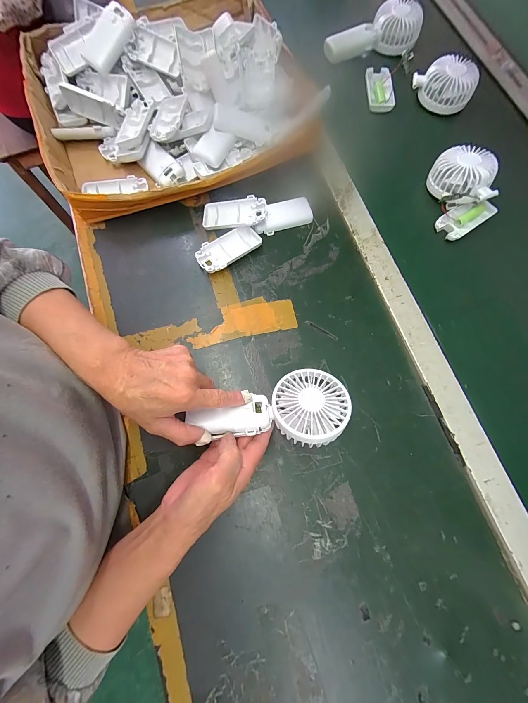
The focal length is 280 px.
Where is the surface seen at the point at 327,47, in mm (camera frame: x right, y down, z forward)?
(119, -569, 522)

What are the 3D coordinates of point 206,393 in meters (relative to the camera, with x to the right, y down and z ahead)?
(-0.057, 0.042, 0.280)

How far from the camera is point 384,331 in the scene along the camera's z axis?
0.393 metres

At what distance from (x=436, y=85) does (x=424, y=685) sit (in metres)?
0.832

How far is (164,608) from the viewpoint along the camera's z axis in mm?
298

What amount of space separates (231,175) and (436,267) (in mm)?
341

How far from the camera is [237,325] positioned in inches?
15.37

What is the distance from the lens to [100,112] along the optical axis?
43.9 cm

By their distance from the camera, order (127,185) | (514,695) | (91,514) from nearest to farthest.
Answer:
1. (91,514)
2. (514,695)
3. (127,185)

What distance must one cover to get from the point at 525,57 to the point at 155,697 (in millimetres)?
2164

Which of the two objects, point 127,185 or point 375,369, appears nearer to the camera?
point 375,369

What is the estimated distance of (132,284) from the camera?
1.318ft

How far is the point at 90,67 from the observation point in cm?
43.0

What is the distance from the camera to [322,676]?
0.290 metres

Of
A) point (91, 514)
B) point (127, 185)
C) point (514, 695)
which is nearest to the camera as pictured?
point (91, 514)

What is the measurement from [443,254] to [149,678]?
4.310 ft

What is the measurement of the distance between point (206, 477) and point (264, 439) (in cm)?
8.4

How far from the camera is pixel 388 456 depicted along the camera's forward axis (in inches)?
13.87

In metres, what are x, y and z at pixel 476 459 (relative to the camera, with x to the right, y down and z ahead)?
(0.261, 0.133, 0.343)

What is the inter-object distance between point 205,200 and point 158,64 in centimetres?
22.9

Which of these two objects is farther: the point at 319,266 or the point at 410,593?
the point at 319,266

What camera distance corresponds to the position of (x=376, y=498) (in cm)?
33.8
